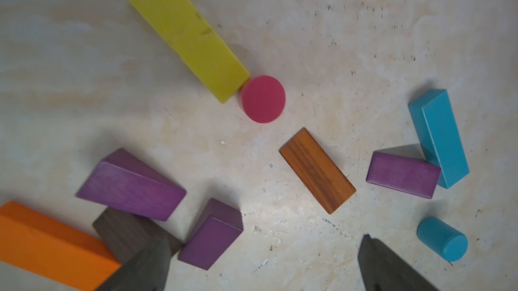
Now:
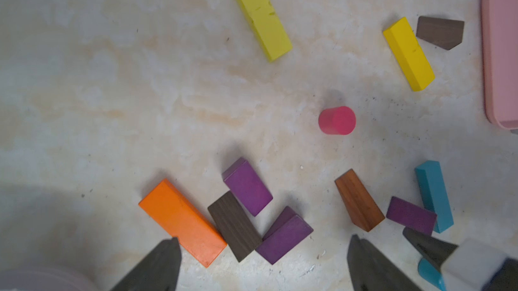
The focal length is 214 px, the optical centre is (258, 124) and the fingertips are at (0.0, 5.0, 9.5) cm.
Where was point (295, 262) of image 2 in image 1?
[240, 260]
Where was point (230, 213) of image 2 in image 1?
[121, 228]
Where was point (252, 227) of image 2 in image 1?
[164, 233]
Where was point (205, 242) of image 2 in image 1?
[91, 271]
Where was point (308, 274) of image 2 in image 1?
[261, 269]
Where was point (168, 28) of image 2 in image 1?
out of view
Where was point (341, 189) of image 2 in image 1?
[290, 160]
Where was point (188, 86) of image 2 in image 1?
out of view
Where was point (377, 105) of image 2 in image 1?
[337, 19]
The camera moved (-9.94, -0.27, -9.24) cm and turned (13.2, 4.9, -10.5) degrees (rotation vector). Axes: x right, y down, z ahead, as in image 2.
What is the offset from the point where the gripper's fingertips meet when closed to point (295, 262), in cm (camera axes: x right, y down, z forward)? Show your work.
Match in image 1: (240, 260)
Lens distortion: small
Without the rotation = (240, 260) rotated by (-13.2, -4.9, 10.5) degrees = (180, 337)
Parallax in x = 180 - 295 = -115 px
Pixels from centre = 180 - 258 = -78 px
Depth = (focal length * move right - pixels from centre * move ahead) / parallax = (214 * (-9.94) - (-78) * (-9.24)) / (-115) = (-2127.16 - 720.72) / (-115) = -2847.88 / (-115) = 24.8 cm
Right of the camera: about 4.3 cm
Down from the camera: about 14.9 cm
From the fingertips = (right, down, depth) - fingertips = (4.3, 14.9, 24.8) - (0.0, 5.0, 9.5) = (4.3, 9.9, 15.3) cm
Between the fingers? no
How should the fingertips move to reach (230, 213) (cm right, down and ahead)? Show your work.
Match in image 1: (121, 228)
Lens distortion: small
Without the rotation = (121, 228) rotated by (-13.2, -4.9, 10.5) degrees = (44, 272)
Parallax in x = 44 - 230 = -186 px
Pixels from centre = 44 - 258 = -214 px
Depth = (focal length * move right - pixels from centre * move ahead) / parallax = (214 * (-9.94) - (-214) * (-9.24)) / (-186) = (-2127.16 - 1977.36) / (-186) = -4104.52 / (-186) = 22.1 cm
Right of the camera: about -2.9 cm
Down from the camera: about 8.6 cm
From the fingertips = (right, down, depth) - fingertips = (-2.9, 8.6, 22.1) - (0.0, 5.0, 9.5) = (-2.9, 3.6, 12.6) cm
Between the fingers? no
